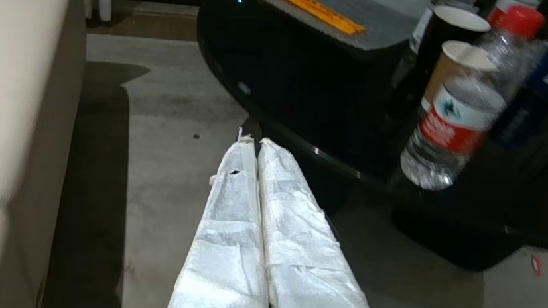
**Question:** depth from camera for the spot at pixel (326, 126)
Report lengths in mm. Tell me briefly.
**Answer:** The depth is 601 millimetres.

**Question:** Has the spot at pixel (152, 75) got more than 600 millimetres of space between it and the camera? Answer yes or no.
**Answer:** Yes.

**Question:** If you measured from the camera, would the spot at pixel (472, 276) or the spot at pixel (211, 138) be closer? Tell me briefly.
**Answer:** The spot at pixel (472, 276) is closest.

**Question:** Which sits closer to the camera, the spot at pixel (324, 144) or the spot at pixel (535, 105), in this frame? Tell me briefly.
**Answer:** Should be the spot at pixel (324, 144).

